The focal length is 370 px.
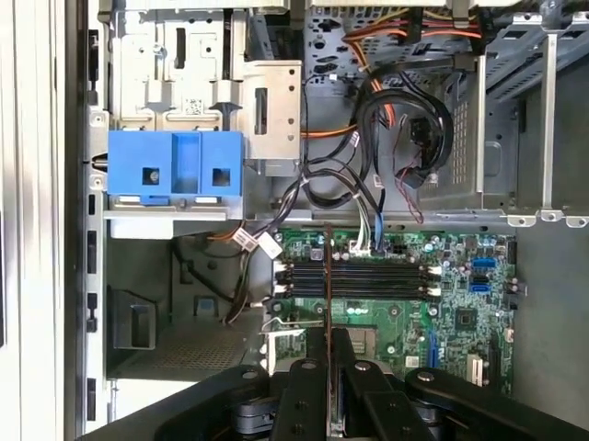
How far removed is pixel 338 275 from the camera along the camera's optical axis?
358mm

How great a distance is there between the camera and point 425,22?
0.726ft

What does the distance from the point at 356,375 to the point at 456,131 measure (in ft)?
0.72

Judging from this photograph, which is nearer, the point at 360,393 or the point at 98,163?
the point at 360,393

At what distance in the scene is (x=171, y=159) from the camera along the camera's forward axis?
0.703 feet

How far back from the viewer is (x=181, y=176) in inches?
8.64

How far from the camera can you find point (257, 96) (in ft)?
0.72

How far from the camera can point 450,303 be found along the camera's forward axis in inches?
14.16

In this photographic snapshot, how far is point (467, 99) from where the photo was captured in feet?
0.82

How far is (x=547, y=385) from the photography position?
313 mm

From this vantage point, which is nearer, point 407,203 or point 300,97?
point 300,97

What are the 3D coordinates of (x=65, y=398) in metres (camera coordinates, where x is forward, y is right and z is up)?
(0.218, -0.139, -0.106)

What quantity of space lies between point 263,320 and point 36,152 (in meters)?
0.23

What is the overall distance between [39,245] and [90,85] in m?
0.10

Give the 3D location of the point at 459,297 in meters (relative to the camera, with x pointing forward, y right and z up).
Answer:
(0.359, 0.163, -0.072)

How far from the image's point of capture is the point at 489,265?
0.35 metres

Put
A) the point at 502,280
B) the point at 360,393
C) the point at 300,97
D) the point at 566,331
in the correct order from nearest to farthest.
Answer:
1. the point at 360,393
2. the point at 300,97
3. the point at 566,331
4. the point at 502,280

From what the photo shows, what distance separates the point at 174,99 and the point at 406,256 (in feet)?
0.83

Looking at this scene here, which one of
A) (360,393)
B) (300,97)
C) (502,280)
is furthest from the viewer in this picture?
(502,280)

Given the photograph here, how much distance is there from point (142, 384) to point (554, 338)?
12.80 inches

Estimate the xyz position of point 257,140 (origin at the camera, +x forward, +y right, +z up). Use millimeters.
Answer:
(220, -23, 51)

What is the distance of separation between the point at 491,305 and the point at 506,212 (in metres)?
0.17

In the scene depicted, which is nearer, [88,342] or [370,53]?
[88,342]
